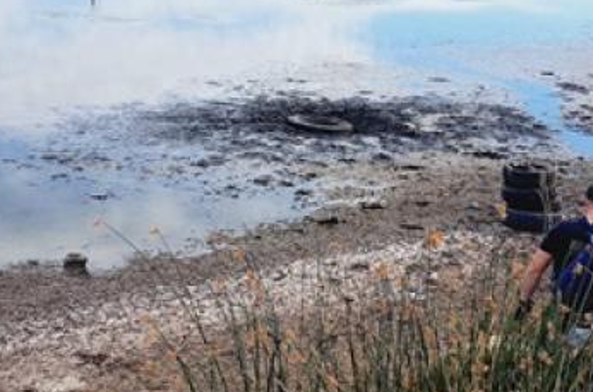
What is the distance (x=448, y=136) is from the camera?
12.8 meters

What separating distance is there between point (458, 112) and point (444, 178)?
331 centimetres

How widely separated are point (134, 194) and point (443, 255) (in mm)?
3380

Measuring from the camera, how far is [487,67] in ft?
57.4

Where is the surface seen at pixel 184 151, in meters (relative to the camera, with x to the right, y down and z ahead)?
(-1.25, -0.50, 11.93)

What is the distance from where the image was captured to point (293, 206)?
9.96 meters

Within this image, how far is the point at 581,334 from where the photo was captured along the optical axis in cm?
432

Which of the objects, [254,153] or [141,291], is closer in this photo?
[141,291]

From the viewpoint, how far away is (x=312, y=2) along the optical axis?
24.9 m

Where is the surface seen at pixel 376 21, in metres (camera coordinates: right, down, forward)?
(1.68, -3.66, 22.26)

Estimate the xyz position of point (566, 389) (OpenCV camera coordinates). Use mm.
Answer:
(1002, 719, 3880)

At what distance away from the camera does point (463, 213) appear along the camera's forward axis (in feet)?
31.8

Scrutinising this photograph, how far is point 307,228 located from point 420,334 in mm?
5320

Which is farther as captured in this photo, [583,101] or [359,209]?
[583,101]

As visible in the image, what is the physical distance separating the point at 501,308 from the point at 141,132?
895 centimetres

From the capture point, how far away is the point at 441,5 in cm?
2568

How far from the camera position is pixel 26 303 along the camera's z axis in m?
7.60

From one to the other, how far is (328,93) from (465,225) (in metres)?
5.97

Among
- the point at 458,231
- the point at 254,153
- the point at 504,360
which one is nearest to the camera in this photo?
the point at 504,360

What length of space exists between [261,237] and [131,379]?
2.93 meters

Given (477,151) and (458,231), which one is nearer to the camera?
(458,231)

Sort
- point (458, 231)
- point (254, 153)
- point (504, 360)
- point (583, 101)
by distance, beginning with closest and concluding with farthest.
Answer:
point (504, 360)
point (458, 231)
point (254, 153)
point (583, 101)

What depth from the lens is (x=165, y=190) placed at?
34.4 feet
